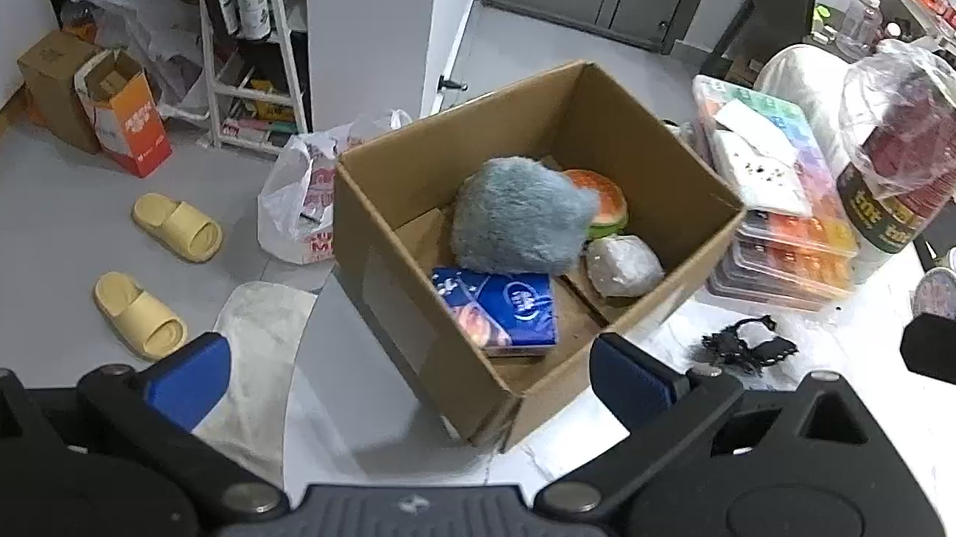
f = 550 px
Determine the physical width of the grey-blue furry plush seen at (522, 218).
3 inches

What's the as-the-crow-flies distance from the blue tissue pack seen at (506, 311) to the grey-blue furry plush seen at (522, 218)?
2 inches

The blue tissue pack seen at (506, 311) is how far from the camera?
12 inches

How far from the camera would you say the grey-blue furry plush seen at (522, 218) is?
12 inches

